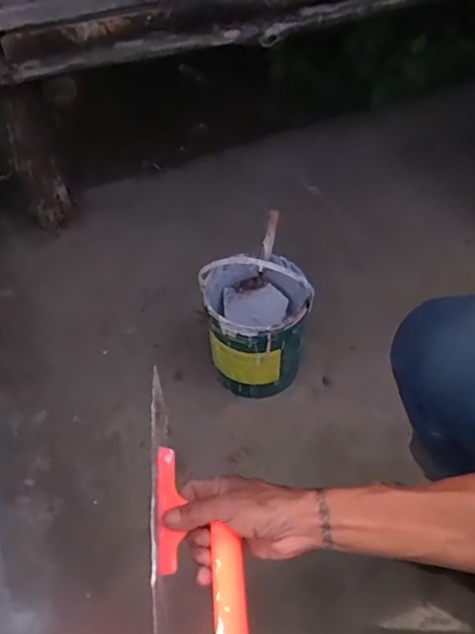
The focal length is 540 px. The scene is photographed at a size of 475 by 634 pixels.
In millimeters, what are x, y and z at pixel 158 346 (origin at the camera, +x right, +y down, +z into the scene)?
(-154, 58, 1053)

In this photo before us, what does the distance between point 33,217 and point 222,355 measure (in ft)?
1.95

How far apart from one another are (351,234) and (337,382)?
0.65 meters

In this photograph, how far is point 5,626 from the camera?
0.73 m

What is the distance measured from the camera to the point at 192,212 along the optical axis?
1.24m

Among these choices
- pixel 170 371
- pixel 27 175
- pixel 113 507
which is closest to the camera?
pixel 113 507

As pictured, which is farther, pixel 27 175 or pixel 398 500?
pixel 27 175

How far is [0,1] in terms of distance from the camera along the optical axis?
83.2 centimetres

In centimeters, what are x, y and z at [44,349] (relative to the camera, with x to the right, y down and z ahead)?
(-36.9, 6.3, 104.7)

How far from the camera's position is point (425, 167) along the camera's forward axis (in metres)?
1.51

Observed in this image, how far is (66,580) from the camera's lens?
2.562 ft

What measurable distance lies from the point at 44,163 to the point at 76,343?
37.9cm

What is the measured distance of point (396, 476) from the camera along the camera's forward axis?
86.4cm

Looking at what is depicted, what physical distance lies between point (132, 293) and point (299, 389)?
408 millimetres

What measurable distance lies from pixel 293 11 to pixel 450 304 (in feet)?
2.82

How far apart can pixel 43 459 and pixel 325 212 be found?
966 mm

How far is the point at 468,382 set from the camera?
48.5 centimetres

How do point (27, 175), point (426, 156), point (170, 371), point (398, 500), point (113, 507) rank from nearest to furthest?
point (398, 500), point (113, 507), point (170, 371), point (27, 175), point (426, 156)

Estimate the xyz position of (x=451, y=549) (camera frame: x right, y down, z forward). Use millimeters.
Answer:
(170, 185, 422)

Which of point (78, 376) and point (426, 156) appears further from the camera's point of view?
point (426, 156)

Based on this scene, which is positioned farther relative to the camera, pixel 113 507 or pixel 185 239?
pixel 185 239

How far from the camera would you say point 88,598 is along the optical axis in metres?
0.77

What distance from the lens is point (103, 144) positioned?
1403 mm
